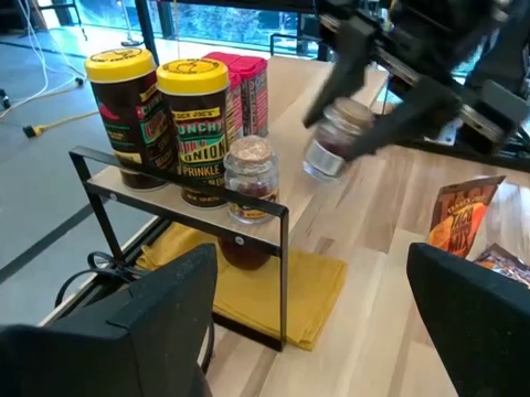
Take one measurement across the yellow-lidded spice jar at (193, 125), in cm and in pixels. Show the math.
True size ~ 8.7 cm
Endpoints: (193, 58), (193, 178)
Size in pixels = 178 - 58 = 120 px
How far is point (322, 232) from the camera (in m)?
0.486
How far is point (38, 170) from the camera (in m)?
1.961
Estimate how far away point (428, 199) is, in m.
0.537
